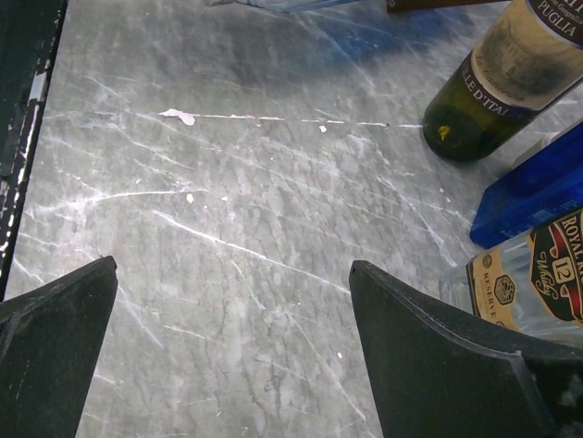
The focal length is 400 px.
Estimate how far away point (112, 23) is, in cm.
40.2
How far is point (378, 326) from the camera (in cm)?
11.8
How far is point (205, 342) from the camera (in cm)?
29.6
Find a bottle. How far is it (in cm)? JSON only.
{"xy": [553, 39], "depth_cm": 24.8}
